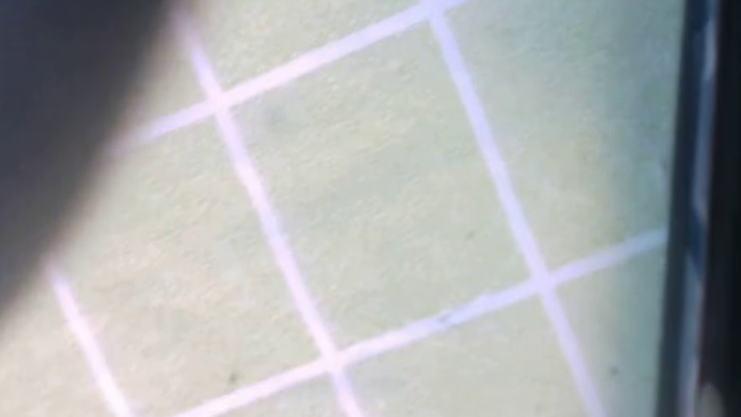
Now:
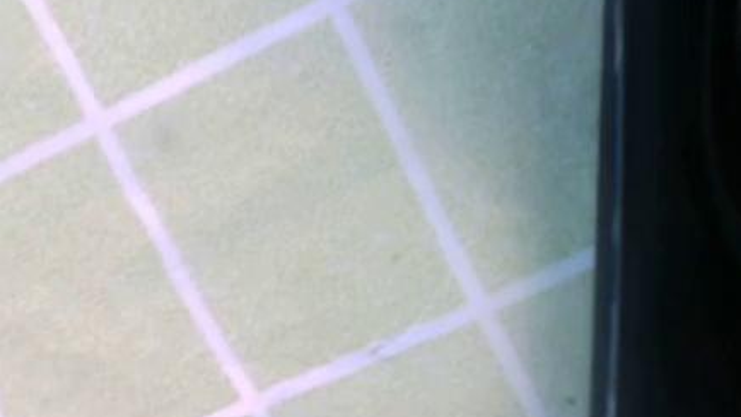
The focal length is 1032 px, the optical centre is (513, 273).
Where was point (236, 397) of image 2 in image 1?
[317, 354]
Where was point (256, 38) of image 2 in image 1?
[362, 35]
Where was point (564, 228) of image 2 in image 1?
[621, 215]
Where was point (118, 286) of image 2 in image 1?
[220, 248]
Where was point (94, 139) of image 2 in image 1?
[213, 117]
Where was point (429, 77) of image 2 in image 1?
[511, 76]
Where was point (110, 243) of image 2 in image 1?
[216, 210]
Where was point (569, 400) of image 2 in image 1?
[613, 370]
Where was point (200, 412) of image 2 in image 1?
[284, 366]
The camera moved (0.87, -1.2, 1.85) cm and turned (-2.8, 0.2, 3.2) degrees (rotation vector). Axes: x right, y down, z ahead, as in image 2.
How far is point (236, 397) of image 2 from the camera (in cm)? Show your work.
Same point in image 1: (317, 354)
Lens distortion: small
Corrected for the turn = (317, 354) rotated by (2.8, -0.2, -3.2) degrees = (317, 314)
Disparity in y = 314 − 397 = -83 px
Pixels from centre = 314 − 273 = 41 px
Depth = (focal length × move down − pixels from centre × move ahead) ÷ disparity = (1032 × (-1.2) − 41 × 1.85) ÷ (-83) = (-1238.4 − 75.85) ÷ (-83) = -1314.25 ÷ (-83) = 15.8 cm
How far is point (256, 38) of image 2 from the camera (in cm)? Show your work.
Same point in image 1: (362, 35)
Lens distortion: small
Corrected for the turn = (362, 35) rotated by (2.8, -0.2, -3.2) degrees = (342, -10)
Disparity in x = 342 − 256 = 86 px
Pixels from centre = 342 − 513 = -171 px
Depth = (focal length × move right − pixels from centre × move ahead) ÷ disparity = (1032 × 0.87 − (-171) × 1.85) ÷ 86 = (897.84 − (-316.35)) ÷ 86 = 1214.19 ÷ 86 = 14.1 cm
